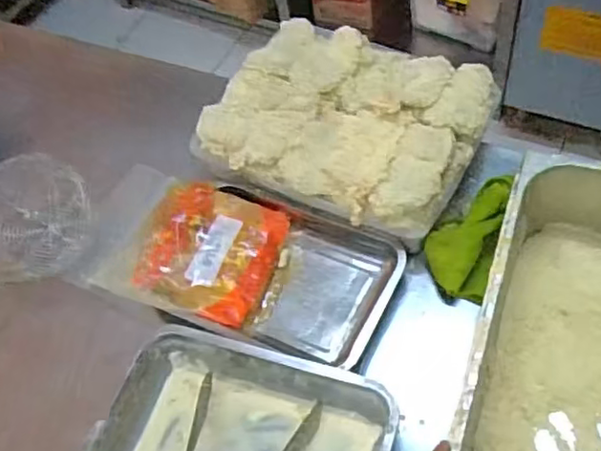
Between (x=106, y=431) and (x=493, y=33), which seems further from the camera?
(x=493, y=33)

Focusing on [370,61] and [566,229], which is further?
[370,61]

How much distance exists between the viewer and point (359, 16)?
205.2 cm

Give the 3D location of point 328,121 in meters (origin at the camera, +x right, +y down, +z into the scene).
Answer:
(0.039, -0.133, 0.830)

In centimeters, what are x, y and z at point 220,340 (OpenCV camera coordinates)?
(-8.8, 13.2, 74.7)

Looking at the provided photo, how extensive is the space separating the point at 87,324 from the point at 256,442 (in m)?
0.319

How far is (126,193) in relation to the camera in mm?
1011

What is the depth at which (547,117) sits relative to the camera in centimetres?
196.6

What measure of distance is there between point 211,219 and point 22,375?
33.5 cm

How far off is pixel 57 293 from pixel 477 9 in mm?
1510

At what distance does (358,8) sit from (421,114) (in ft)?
4.377

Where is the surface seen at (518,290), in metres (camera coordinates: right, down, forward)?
(0.265, 0.079, 0.747)

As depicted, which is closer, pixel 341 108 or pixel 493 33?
pixel 341 108

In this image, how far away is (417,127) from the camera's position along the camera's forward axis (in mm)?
787

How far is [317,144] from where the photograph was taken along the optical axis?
0.823 m

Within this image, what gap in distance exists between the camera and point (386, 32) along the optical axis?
206.3cm

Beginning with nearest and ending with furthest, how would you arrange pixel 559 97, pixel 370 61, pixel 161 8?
pixel 370 61 < pixel 559 97 < pixel 161 8

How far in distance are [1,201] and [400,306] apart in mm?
549

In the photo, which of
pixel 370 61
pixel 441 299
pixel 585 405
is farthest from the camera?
pixel 370 61

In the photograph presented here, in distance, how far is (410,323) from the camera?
2.607ft

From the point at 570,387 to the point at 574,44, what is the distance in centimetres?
136.2

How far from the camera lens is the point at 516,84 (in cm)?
197.0

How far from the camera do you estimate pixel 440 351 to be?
30.04 inches
